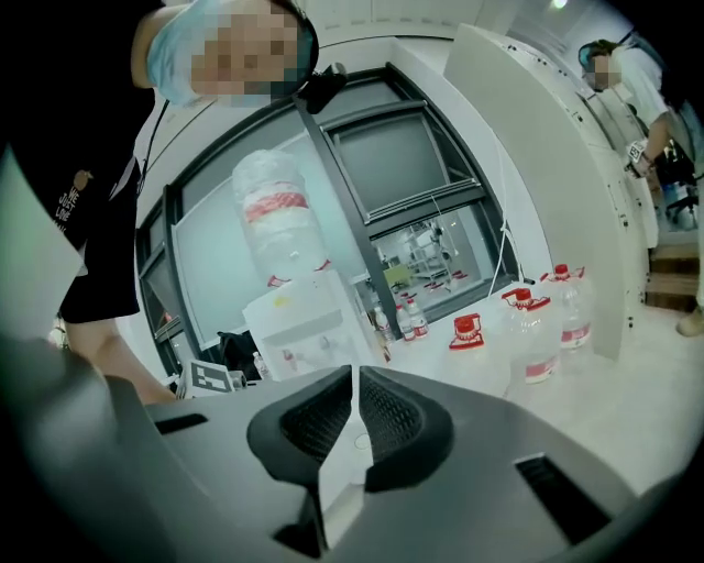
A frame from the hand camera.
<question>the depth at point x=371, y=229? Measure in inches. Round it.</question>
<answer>39 inches from the camera.</answer>
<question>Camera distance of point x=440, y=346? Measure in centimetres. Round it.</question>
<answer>About 72 centimetres from the camera.</answer>
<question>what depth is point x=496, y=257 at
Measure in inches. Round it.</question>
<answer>42 inches.</answer>
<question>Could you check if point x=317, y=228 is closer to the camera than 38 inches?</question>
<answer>yes</answer>
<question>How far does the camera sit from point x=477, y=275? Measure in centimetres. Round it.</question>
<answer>134 centimetres from the camera.</answer>
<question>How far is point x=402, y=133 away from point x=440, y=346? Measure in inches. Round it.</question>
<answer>Roughly 60 inches.</answer>
